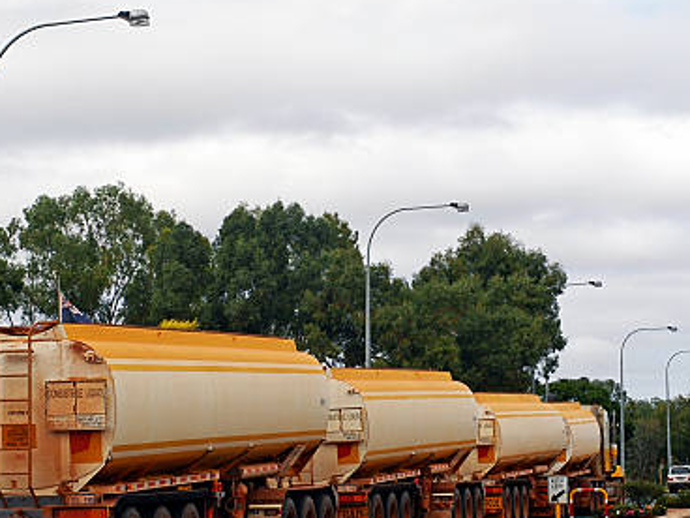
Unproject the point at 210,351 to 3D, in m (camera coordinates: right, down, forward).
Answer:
(-2.16, 1.50, 27.89)

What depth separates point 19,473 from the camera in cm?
2425

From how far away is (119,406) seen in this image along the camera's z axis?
24.1m

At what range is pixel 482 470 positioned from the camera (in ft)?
150

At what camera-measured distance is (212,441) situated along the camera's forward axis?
27.5m

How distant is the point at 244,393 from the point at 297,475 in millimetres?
4293

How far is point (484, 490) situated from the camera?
153ft

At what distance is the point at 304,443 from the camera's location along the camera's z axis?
106 ft

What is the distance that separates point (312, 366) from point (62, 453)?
30.7 feet

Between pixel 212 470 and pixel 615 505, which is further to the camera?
pixel 615 505

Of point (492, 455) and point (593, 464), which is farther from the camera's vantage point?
point (593, 464)

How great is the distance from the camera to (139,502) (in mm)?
25404

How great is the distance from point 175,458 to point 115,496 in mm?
1966

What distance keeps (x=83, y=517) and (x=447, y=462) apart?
20734 mm

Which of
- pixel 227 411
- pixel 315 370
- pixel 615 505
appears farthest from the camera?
pixel 615 505

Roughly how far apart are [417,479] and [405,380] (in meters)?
2.75

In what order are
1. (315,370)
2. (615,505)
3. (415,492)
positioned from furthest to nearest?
(615,505)
(415,492)
(315,370)

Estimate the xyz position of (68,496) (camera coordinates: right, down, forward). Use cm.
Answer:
(-386, 331, 2408)

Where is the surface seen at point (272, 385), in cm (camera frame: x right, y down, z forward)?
(-127, 223, 3038)

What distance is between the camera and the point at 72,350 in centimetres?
2426

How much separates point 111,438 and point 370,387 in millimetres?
14332

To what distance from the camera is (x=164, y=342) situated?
26.5m

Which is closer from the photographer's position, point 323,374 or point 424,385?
point 323,374
